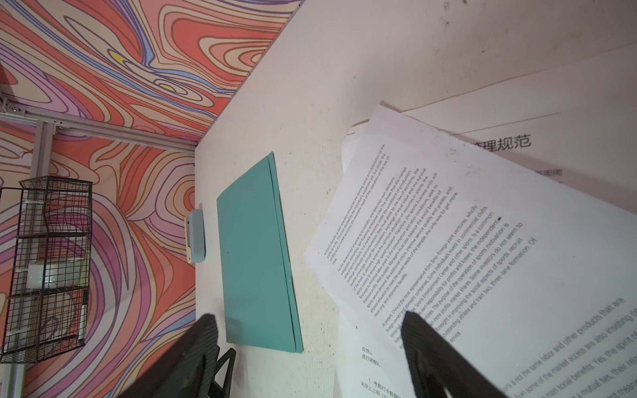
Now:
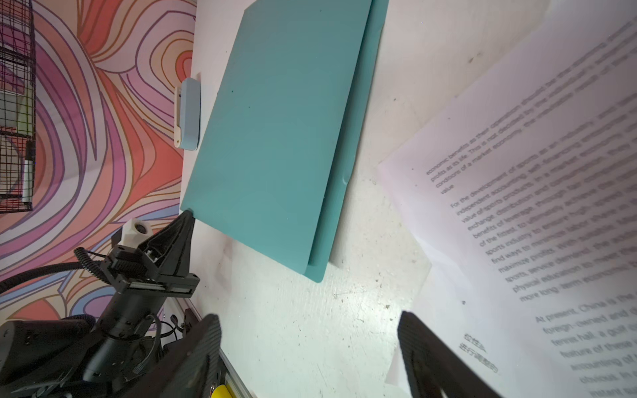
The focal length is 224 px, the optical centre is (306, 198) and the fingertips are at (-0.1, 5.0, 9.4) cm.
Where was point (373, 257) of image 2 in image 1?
[316, 313]
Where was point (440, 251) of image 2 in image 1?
[340, 298]
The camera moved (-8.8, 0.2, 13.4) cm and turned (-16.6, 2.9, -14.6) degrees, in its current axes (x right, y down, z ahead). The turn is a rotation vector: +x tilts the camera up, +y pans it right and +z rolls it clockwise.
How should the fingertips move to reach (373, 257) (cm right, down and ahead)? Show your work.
Same point in image 1: (316, 313)
Lens distortion: small
With the camera's turn undone = (316, 313) rotated by (16.6, -2.9, 14.6) degrees = (285, 238)
Disparity in x = 285 - 373 = -88 px
Pixels from centre = 285 - 306 = -21 px
Depth = (focal length × move right - pixels from centre × move ahead) / disparity = (224 × (-8.8) - (-21) × 13.4) / (-88) = (-1971.2 - (-281.4)) / (-88) = -1689.8 / (-88) = 19.2 cm
Right of the camera ≈ 5.8 cm
Down from the camera ≈ 4.7 cm
Offset = (right, down, depth) - fingertips = (5.8, 4.7, 19.2) - (-0.1, 5.0, 9.4) = (5.9, -0.3, 9.8) cm
Is that point where the fingertips would close? no
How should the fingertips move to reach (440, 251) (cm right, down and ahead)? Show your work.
Same point in image 1: (340, 298)
Lens distortion: small
With the camera's turn undone = (340, 298) rotated by (16.6, -2.9, 14.6) degrees = (310, 231)
Disparity in x = 310 - 440 = -130 px
Pixels from centre = 310 - 306 = 4 px
Depth = (focal length × move right - pixels from centre × move ahead) / disparity = (224 × (-8.8) - 4 × 13.4) / (-130) = (-1971.2 - 53.6) / (-130) = -2024.8 / (-130) = 15.6 cm
Right of the camera ≈ 9.4 cm
Down from the camera ≈ 3.4 cm
Offset = (right, down, depth) - fingertips = (9.4, 3.4, 15.6) - (-0.1, 5.0, 9.4) = (9.5, -1.6, 6.2) cm
Is that point where the fingertips would close? no
